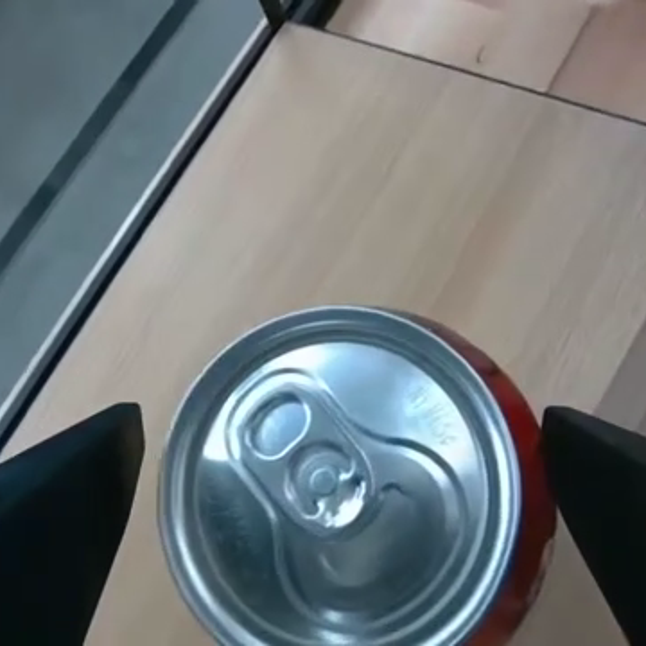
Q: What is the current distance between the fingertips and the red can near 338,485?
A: Distance is 2.7cm.
